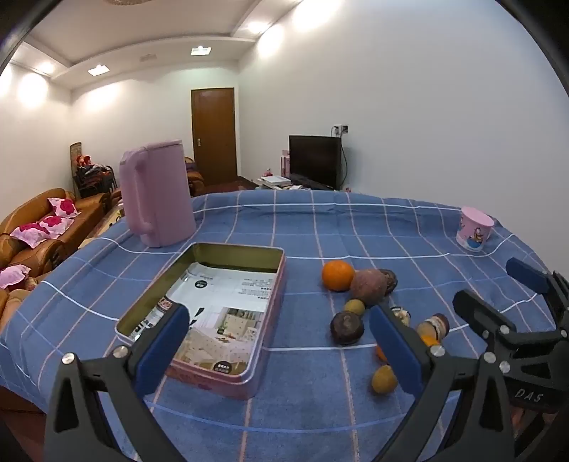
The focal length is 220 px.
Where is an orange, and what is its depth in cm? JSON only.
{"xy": [338, 273], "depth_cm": 28.1}
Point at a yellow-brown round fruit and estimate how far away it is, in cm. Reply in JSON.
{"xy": [384, 382], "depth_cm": 14.7}
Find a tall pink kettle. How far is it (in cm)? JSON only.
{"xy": [157, 198], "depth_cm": 37.5}
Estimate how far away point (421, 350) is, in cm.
6.1
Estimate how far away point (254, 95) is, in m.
3.021
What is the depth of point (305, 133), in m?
2.119
